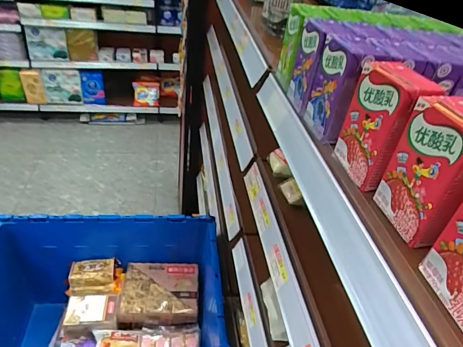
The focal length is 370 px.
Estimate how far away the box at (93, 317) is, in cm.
98.9
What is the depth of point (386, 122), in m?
0.329
